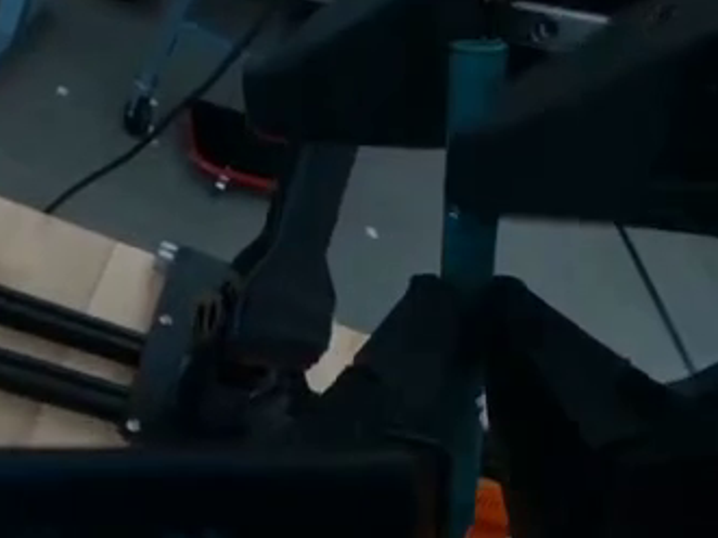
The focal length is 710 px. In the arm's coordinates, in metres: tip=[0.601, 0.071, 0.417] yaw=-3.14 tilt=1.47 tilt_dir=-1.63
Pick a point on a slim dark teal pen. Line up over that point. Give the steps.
Slim dark teal pen: at (467, 248)
Spot straight below the gripper: (475, 315)
Offset right in the image ≈ -0.009 m
Offset up in the image ≈ -0.004 m
Image right, in the arm's axes = (cos(yaw), sin(yaw)) = (cos(-3.14), sin(-3.14)) = (-1.000, -0.002)
Image up, in the arm's axes = (-sin(yaw), cos(yaw)) = (0.002, -1.000)
Move = offset right × image right + offset up × image up = -0.009 × (-1.000, -0.002) + (-0.004) × (0.002, -1.000) = (0.009, 0.004) m
New position = tip + move = (0.601, 0.071) + (0.009, 0.004) = (0.610, 0.075) m
Length of the move = √(0.009² + 0.004²) = 0.010 m
Lined up to begin with (within 0.02 m)? 0.010 < 0.02, so yes
